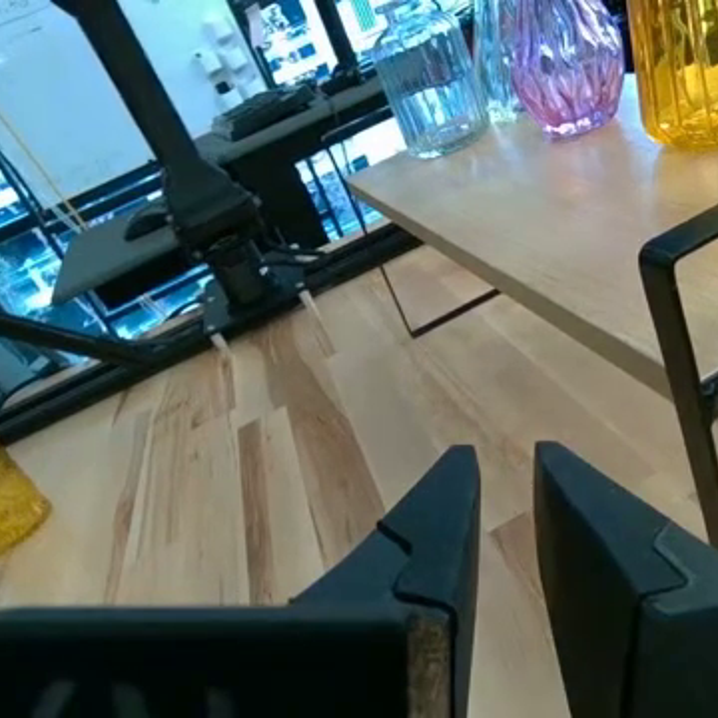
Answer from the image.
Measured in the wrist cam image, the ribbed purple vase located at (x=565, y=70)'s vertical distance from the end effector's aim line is 8.0 cm up.
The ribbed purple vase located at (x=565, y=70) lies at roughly 34.4 cm from the camera.
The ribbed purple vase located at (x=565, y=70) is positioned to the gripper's right.
